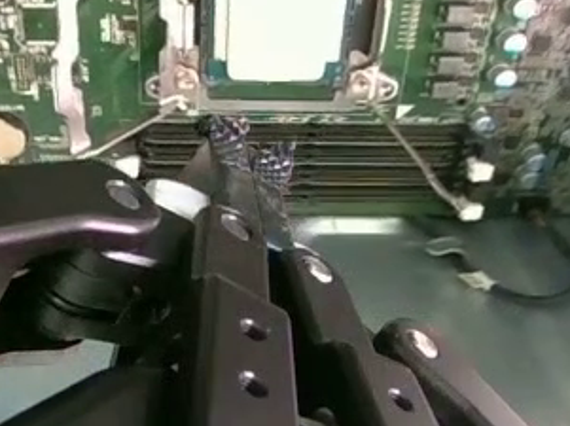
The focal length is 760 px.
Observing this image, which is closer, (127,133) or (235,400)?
(235,400)

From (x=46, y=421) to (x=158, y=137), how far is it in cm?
25.1

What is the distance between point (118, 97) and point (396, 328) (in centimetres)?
21.5

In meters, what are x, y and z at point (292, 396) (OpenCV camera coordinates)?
(0.001, 0.021, 0.085)

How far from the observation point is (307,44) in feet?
0.966

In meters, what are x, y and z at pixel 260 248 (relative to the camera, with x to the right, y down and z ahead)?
(-0.004, 0.006, 0.122)

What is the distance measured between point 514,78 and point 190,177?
19.7cm

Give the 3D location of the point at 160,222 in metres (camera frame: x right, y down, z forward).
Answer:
(-0.020, 0.002, 0.120)

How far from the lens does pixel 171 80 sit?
299 mm

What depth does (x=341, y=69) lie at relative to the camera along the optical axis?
30.5 centimetres

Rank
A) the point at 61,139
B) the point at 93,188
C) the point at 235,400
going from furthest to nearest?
the point at 61,139
the point at 93,188
the point at 235,400

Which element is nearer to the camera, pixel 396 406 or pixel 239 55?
pixel 396 406

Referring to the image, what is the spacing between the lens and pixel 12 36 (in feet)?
0.942

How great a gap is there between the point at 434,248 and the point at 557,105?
3.04 inches

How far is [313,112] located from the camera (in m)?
0.321

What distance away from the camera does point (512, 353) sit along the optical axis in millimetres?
291

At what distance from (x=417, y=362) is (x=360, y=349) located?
0.045 feet

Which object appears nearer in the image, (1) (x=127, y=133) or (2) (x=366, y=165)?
(1) (x=127, y=133)

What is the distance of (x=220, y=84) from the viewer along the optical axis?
0.305 m

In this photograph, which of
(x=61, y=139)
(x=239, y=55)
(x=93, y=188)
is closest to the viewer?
(x=93, y=188)

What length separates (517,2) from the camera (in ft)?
0.970

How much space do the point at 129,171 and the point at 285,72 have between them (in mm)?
74

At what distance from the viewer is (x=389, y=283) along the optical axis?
0.323 meters
